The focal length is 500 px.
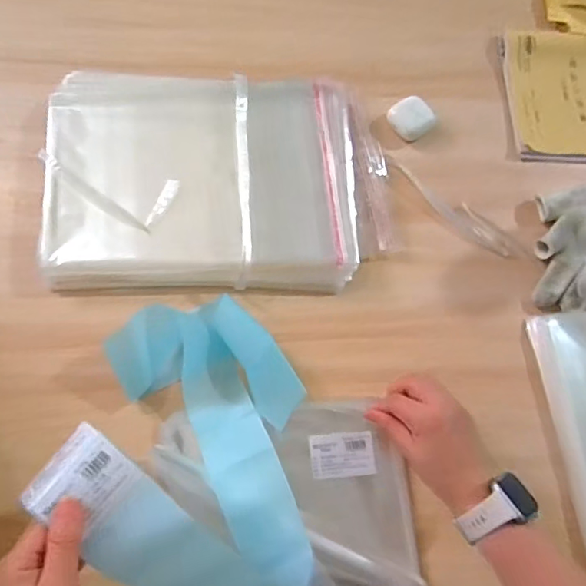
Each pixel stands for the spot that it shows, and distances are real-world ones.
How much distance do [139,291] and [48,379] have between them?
0.409 ft

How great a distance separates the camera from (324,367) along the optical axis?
1.684 ft

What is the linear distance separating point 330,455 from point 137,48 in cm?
54.9

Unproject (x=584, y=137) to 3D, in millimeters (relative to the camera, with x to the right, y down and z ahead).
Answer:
(347, -186, 619)

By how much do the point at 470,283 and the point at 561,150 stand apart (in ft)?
0.700

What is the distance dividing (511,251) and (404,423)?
24.9 cm

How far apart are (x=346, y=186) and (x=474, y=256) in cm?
16.1

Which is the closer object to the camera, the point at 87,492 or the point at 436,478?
the point at 87,492

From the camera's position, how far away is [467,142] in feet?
2.007

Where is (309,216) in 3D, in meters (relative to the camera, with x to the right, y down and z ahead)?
(0.016, -0.082, 0.534)

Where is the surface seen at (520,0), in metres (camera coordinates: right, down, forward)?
(0.298, -0.387, 0.678)

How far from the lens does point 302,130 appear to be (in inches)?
22.31

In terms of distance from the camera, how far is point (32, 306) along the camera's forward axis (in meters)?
0.507

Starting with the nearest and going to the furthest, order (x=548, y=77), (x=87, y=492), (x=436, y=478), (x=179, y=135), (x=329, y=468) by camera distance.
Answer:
(x=87, y=492), (x=436, y=478), (x=329, y=468), (x=179, y=135), (x=548, y=77)

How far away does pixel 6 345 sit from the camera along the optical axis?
1.624 feet

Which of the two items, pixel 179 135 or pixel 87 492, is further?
pixel 179 135

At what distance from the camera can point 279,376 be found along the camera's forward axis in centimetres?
48.9

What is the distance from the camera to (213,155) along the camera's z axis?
1.771 ft

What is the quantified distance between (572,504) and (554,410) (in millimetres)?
88

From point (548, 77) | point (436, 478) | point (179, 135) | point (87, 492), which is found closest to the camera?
point (87, 492)

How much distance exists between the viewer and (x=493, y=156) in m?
0.613

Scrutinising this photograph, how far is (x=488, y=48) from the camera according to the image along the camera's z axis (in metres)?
0.660

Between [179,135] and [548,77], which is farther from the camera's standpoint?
[548,77]
